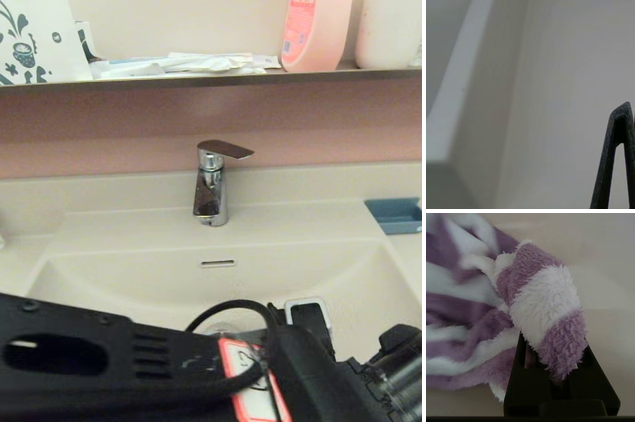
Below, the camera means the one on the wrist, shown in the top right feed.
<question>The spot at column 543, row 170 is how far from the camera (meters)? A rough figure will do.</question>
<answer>0.23 m</answer>
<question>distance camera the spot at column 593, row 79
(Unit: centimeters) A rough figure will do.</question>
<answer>28 cm</answer>
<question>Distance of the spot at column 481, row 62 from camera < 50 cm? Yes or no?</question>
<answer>yes</answer>
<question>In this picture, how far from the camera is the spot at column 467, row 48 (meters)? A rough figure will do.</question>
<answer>0.22 m</answer>
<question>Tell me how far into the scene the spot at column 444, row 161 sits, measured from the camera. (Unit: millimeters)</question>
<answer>169 mm</answer>
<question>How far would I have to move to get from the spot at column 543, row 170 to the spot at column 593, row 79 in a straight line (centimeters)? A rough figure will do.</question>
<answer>9 cm</answer>
